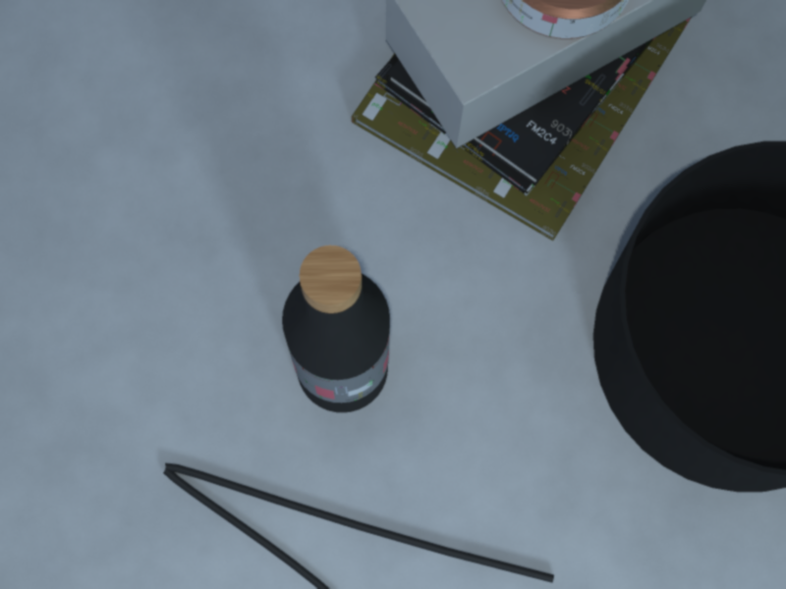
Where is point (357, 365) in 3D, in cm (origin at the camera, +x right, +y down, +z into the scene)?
(-2.0, 3.9, 70.9)

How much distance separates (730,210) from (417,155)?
215 mm

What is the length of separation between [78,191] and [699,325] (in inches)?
16.77

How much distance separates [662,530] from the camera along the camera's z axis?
0.828 m

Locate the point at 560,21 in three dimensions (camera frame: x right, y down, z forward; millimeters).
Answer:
(99, -162, 769)

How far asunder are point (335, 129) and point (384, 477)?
0.242m

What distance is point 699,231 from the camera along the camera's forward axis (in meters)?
0.874

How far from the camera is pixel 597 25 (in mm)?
781

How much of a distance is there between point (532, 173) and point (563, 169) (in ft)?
0.113

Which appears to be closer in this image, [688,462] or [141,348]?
[688,462]

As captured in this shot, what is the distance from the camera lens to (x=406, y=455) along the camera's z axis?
83.8cm

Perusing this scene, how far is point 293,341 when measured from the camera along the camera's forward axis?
2.317 feet

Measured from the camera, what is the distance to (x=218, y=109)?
896 mm

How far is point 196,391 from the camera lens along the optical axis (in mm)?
847

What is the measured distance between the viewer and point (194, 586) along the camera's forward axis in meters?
0.816

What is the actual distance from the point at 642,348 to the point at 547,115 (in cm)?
16.6

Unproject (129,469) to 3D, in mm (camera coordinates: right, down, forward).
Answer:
(-169, 113, 833)

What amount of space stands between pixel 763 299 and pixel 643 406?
151 millimetres

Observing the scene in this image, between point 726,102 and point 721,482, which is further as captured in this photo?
point 726,102

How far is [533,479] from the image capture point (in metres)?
0.835
